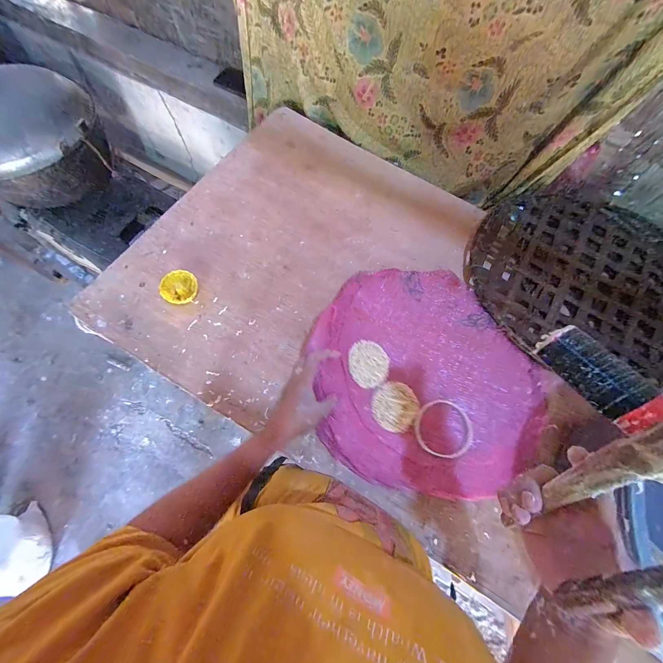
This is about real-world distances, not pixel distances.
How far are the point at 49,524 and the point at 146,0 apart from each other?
1910mm

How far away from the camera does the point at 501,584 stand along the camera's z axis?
0.428 meters

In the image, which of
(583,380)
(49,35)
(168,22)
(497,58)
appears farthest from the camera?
(49,35)

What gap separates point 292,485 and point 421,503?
0.206 metres

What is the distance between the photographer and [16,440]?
1333 millimetres

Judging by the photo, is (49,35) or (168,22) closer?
(168,22)

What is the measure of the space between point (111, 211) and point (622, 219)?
1530 millimetres

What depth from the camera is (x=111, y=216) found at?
1.051m

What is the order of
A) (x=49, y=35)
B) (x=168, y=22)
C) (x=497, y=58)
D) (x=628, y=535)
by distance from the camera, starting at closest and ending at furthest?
(x=628, y=535)
(x=497, y=58)
(x=168, y=22)
(x=49, y=35)

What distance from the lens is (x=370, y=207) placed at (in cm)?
64.5

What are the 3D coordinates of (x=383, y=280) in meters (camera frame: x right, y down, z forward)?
(0.101, -0.099, 0.561)

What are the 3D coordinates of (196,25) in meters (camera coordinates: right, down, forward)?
(-0.393, -0.890, 0.841)

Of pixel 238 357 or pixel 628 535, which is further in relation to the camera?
pixel 238 357

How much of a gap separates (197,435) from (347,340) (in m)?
1.199

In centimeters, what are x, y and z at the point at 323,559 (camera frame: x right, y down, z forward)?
(-0.7, 19.7, 25.0)

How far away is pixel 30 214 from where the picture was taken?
3.352ft

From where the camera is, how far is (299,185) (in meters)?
0.634

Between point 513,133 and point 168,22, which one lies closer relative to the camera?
point 513,133

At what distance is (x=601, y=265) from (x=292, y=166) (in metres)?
0.694

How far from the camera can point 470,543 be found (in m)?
0.439

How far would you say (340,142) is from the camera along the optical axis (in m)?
0.680

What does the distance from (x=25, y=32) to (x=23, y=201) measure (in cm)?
73.7

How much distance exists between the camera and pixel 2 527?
1.016 m
